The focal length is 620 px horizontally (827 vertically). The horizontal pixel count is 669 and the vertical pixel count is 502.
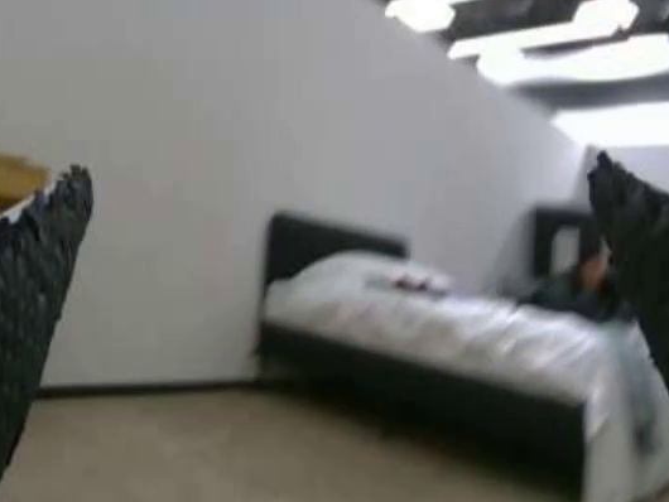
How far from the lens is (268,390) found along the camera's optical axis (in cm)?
372.8

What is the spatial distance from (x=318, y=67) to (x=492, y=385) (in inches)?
79.09

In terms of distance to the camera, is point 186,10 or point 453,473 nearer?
point 453,473

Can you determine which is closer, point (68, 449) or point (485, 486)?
point (68, 449)

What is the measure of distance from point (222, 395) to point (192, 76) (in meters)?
1.328

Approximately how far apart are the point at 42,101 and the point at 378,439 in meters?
1.984

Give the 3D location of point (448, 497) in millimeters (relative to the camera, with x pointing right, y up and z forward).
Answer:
(430, -697, 2416)

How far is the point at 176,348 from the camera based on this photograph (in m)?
3.261

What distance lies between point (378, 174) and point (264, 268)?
118.4 centimetres

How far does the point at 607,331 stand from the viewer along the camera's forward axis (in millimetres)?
2699

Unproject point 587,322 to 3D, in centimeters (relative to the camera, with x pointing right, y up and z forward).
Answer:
(109.9, -22.5, 276.5)

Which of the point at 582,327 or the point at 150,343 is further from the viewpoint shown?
the point at 150,343

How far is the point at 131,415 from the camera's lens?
9.092ft

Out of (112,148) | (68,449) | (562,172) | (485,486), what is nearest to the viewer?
(68,449)

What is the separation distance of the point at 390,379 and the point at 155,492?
4.539 feet

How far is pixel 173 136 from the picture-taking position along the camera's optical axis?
3199 mm

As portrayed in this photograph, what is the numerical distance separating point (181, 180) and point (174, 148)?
137mm

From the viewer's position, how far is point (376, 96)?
4.447m

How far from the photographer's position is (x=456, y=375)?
111.72 inches

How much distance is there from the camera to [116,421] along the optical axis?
2.657 metres

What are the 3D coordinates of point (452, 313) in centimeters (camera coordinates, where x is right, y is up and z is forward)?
(54.9, -21.1, 293.5)

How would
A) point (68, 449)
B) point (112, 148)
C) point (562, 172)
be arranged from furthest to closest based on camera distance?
point (562, 172) → point (112, 148) → point (68, 449)

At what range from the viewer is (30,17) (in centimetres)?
260.8
